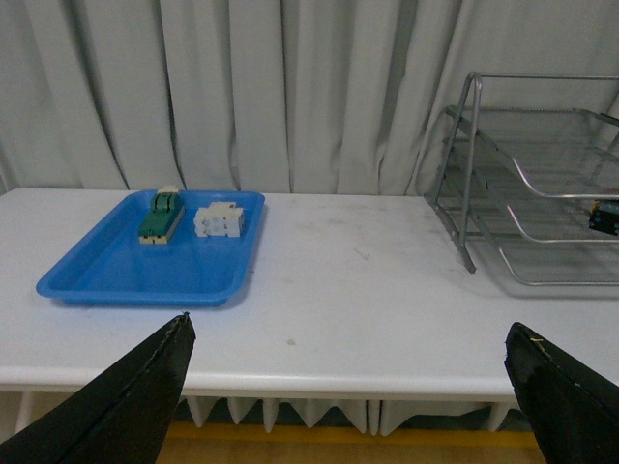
How far is point (340, 65) from me, looking through this camera?
A: 15.7 cm
B: 65.5 cm
C: 40.7 cm
D: 25.2 cm
B: 65.5 cm

Is it point (19, 441) or point (322, 27) that's farther from the camera?
A: point (322, 27)
B: point (19, 441)
A: point (322, 27)

Range to point (368, 427)?
A: 52.3 cm
B: 107.7 cm
B: 107.7 cm

At what distance from the camera does point (503, 40) appear?
A: 61.3 cm
B: 35.0 cm
C: 20.0 cm
D: 107.5 cm
A: 61.3 cm

i need the depth for point (221, 366)
A: 80.2 cm
B: 41.1 cm
B: 41.1 cm

How far off is point (381, 54) from point (503, 40)?
A: 12.6 cm
B: 5.2 cm
C: 8.1 cm
D: 19.5 cm
D: 19.5 cm

Depth reading at point (381, 54)?
A: 29.5 cm
B: 131.4 cm
C: 62.2 cm
C: 62.2 cm

How far is point (19, 441) from point (340, 65)?
A: 115.4 cm
B: 68.5 cm
B: 68.5 cm

